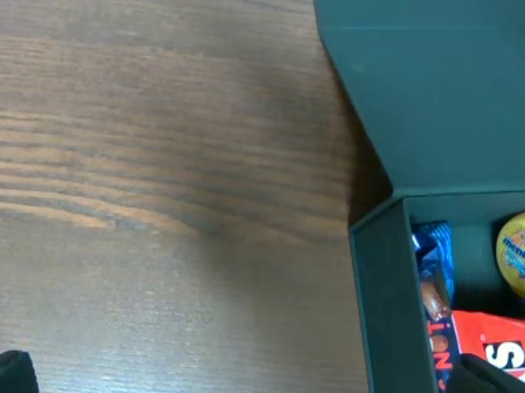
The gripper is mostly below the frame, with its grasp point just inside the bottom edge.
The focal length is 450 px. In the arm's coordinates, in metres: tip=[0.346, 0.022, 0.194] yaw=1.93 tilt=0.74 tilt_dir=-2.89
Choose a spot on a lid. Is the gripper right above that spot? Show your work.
Lid: at (495, 116)
Going straight down, the gripper lands at: (205, 355)
Offset right in the image ≈ 0.185 m
Offset up in the image ≈ 0.153 m
Image right, in the arm's axes = (cos(yaw), sin(yaw)) = (cos(1.93), sin(1.93)) = (-0.352, 0.936)
Image up, in the arm's axes = (-sin(yaw), cos(yaw)) = (-0.936, -0.352)
Move = offset right × image right + offset up × image up = 0.185 × (-0.352, 0.936) + 0.153 × (-0.936, -0.352) = (-0.208, 0.119) m
Goal = tip + move = (0.346, 0.022) + (-0.208, 0.119) = (0.138, 0.141) m
Distance to move = √((-0.208)² + 0.119²) = 0.240 m
Lined up (within 0.02 m)? 0.240 ≥ 0.02, so no
